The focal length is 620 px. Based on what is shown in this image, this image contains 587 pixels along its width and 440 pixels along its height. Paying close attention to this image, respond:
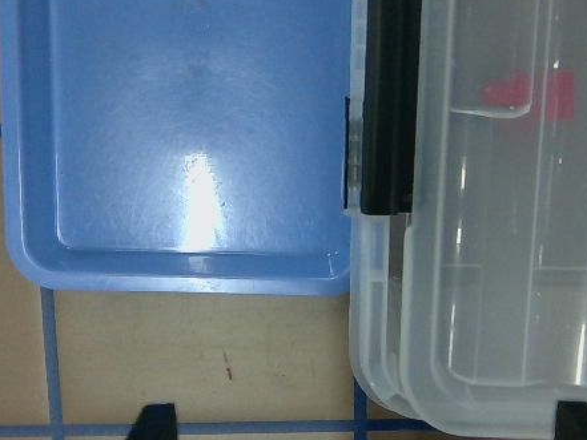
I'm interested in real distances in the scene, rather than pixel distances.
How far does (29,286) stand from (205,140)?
17.5 centimetres

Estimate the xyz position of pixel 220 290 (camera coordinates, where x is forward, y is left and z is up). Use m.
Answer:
(0.449, 0.052, -0.050)

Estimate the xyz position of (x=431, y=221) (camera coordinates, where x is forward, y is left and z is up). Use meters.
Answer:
(0.292, -0.066, -0.001)

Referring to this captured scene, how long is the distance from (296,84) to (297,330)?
18.6 cm

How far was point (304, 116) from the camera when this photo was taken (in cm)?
44.8

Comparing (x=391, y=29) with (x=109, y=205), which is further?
(x=109, y=205)

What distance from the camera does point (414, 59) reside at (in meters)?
0.269

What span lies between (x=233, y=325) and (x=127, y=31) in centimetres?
23.1

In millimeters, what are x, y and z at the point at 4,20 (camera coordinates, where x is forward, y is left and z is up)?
(414, 193, 134)

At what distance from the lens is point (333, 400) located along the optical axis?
0.487m

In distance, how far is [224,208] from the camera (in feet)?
1.518

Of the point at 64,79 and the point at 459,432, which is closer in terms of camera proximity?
the point at 459,432

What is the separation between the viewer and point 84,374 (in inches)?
19.37

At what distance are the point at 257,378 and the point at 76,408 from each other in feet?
0.472

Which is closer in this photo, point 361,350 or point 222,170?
point 361,350

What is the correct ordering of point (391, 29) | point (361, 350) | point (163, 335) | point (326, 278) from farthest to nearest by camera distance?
1. point (163, 335)
2. point (326, 278)
3. point (361, 350)
4. point (391, 29)

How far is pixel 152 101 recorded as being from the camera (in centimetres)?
45.1

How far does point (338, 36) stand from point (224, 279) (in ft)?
0.634

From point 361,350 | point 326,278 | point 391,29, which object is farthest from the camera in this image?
point 326,278

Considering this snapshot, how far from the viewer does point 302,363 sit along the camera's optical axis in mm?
482

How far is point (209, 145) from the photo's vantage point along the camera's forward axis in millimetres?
455

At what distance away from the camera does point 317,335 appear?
0.477 m

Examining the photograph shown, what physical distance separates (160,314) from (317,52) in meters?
0.230
